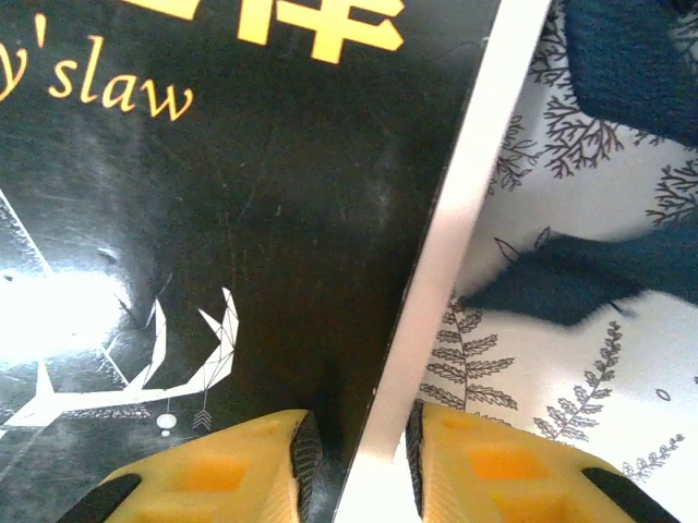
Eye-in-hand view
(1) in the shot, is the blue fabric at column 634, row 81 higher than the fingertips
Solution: yes
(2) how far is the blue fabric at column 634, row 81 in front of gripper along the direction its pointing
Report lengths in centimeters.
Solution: 0.8 cm
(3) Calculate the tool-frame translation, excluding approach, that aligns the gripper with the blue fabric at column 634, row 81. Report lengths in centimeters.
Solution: right 4.7 cm, up 6.9 cm
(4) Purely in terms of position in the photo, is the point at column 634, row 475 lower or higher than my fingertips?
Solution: lower
